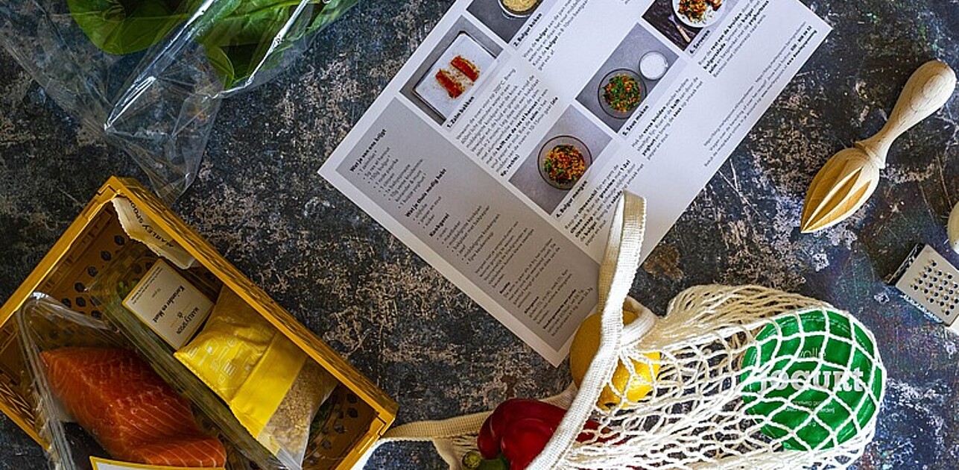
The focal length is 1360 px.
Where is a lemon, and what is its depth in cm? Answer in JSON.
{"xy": [621, 372], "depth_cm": 87.1}
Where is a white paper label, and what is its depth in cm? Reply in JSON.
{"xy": [169, 304], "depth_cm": 89.4}
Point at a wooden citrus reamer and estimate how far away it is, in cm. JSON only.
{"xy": [872, 151], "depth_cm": 93.0}
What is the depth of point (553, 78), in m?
0.955
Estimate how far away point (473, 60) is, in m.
0.955
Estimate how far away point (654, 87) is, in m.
0.955
